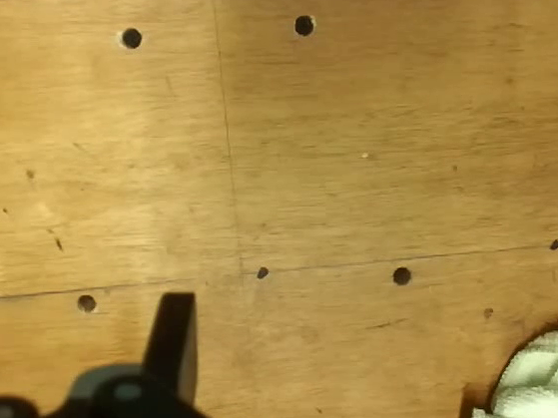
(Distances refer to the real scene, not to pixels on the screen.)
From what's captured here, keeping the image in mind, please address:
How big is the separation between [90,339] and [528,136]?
9.50 inches

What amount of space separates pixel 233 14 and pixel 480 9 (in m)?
0.115

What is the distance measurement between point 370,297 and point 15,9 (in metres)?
0.221

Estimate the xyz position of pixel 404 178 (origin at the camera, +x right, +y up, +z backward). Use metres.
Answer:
(0.061, 0.015, -0.361)

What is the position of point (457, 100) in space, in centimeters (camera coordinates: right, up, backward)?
(8.5, 5.2, -35.3)

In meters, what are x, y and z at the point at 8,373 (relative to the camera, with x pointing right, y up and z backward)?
(-0.141, -0.086, -0.377)

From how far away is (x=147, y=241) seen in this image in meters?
0.363

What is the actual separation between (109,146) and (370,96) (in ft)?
0.419

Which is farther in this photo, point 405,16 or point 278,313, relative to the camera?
point 278,313

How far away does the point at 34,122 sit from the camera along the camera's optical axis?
348mm

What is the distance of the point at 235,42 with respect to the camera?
13.49 inches

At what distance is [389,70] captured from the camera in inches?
13.73

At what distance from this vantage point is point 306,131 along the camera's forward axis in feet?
1.160

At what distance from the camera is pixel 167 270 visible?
1.203ft

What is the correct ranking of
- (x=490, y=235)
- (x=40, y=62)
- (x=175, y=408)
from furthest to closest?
(x=490, y=235), (x=40, y=62), (x=175, y=408)

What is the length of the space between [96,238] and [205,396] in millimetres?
101

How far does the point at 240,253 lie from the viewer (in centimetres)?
36.6

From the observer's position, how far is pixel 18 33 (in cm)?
33.8

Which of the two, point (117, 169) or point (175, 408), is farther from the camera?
point (117, 169)

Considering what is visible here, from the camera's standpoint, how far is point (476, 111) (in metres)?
0.355

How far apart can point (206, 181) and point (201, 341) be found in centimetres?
8.5

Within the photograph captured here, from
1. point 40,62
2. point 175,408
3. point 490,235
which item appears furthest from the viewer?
point 490,235
